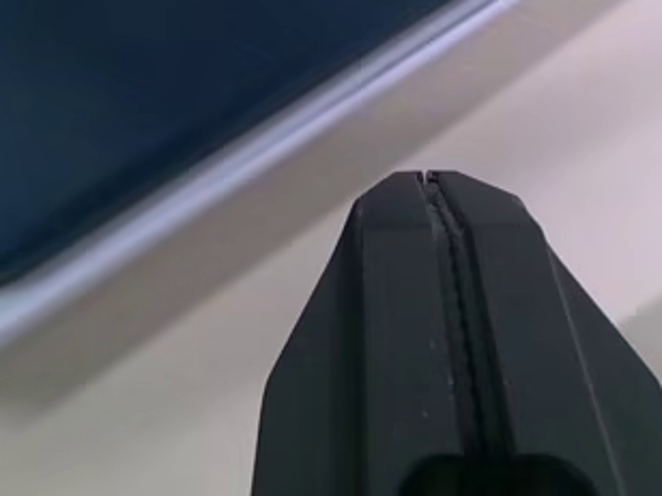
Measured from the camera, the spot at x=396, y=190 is 3.4 inches away.
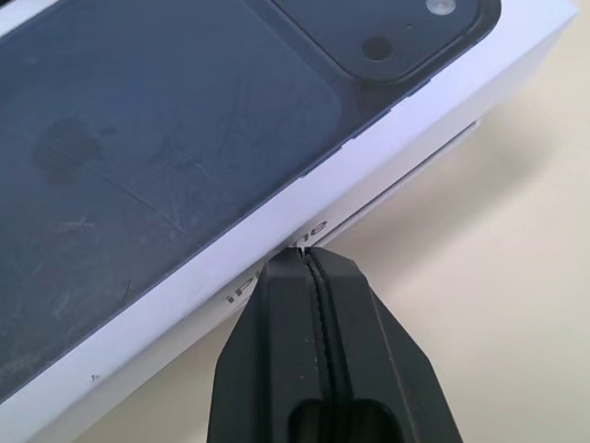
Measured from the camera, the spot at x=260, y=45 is 4.0 inches away.
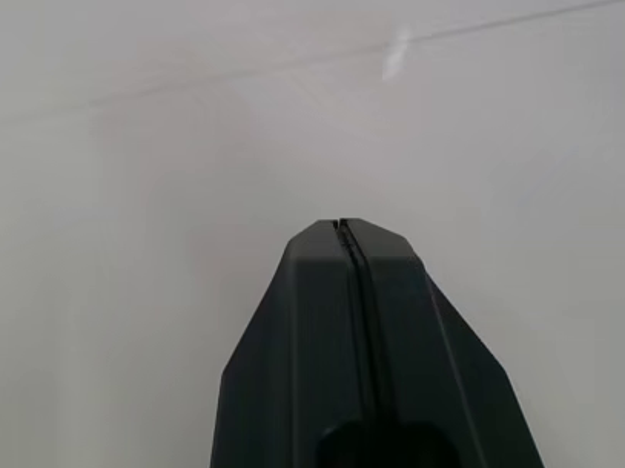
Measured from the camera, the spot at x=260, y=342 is 2.7 inches away.
